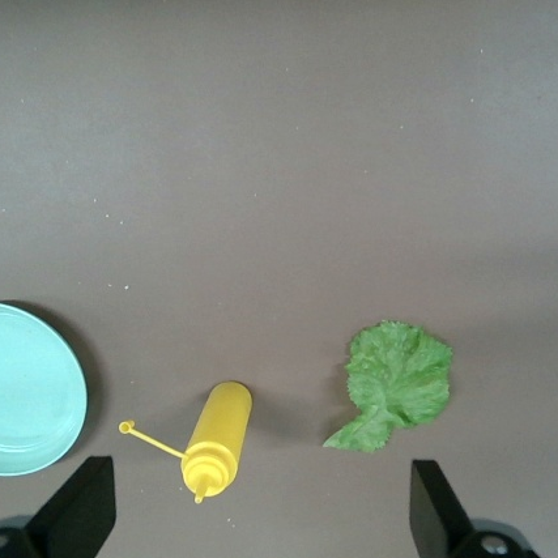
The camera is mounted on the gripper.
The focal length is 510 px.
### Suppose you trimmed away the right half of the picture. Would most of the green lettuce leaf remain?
No.

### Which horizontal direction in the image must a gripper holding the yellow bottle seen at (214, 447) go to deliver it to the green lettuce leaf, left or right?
Right.

